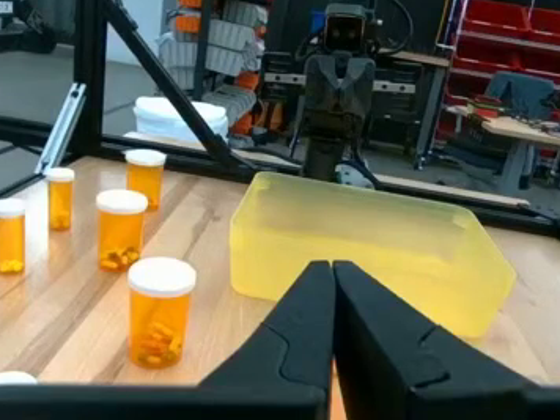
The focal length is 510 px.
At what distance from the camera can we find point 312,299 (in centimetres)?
8.5

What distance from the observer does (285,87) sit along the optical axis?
59.3 cm

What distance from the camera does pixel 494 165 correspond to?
2.975m

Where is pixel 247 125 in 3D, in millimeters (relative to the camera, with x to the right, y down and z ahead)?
(-195, -517, 3077)

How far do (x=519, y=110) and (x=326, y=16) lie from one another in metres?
2.481

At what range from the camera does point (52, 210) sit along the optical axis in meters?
0.519

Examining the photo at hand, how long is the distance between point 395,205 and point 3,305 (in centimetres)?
40.9

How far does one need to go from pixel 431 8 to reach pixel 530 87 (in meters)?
1.457

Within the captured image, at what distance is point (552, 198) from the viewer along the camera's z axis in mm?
3710

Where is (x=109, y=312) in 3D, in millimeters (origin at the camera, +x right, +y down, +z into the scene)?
(-137, 82, 410)

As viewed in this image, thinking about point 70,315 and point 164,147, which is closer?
point 70,315

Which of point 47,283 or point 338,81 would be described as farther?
point 338,81

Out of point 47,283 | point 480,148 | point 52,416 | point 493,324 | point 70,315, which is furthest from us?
point 480,148

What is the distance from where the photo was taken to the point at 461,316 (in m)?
0.446

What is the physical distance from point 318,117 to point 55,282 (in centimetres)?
40.8

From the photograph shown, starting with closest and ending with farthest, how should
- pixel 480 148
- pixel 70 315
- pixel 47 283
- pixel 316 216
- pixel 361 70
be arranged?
pixel 70 315 < pixel 47 283 < pixel 361 70 < pixel 316 216 < pixel 480 148

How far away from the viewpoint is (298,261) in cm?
44.4

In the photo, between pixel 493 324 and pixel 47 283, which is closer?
pixel 47 283

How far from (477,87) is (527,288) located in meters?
3.548

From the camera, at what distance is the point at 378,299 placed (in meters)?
0.085

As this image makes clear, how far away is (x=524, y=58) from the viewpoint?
12.259 feet

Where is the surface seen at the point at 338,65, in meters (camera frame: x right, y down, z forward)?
(0.066, -0.163, 0.566)

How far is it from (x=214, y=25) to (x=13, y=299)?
8.628 feet
